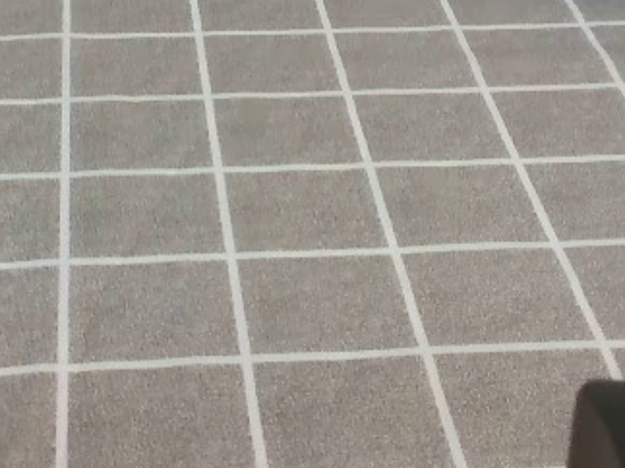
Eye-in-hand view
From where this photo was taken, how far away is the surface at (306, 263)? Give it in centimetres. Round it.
36
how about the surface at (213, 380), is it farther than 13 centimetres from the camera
Yes.
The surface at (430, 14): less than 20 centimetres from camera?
No.
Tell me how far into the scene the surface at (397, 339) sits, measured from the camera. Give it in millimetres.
340
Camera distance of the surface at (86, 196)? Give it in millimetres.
376
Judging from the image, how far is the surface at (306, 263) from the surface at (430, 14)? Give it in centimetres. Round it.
16
